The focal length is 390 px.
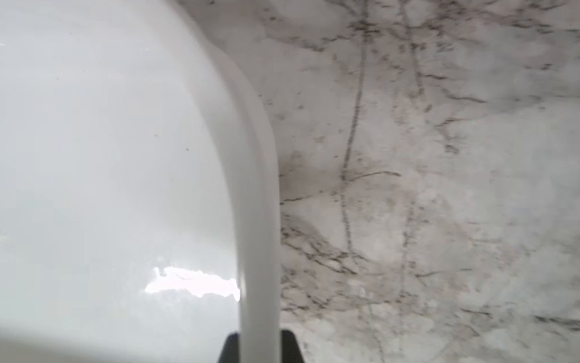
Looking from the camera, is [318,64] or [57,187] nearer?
[57,187]

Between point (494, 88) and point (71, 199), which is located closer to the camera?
point (71, 199)

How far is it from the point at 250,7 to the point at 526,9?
0.435 feet

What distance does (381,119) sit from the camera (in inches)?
7.53

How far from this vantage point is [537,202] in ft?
0.63

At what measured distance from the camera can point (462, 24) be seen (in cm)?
18.7

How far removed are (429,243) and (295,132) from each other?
0.266 feet

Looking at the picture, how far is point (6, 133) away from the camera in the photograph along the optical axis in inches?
6.38

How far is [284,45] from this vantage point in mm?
190

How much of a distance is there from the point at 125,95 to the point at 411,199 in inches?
5.62

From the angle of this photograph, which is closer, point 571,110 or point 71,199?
point 71,199

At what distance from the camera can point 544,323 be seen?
0.20m

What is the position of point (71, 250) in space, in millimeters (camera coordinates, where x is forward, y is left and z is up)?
(174, 101, -29)

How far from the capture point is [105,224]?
0.567ft

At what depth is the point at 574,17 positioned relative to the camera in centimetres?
18.5

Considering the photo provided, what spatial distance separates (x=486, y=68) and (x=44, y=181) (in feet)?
0.69

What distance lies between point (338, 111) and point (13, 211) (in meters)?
0.16

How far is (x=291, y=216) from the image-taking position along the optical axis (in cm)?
19.5

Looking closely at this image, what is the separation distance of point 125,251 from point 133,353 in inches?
1.85

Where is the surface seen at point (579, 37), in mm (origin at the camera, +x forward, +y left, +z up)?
(186, -134, 64)

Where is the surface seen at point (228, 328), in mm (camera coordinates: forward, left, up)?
(191, 30, -64)
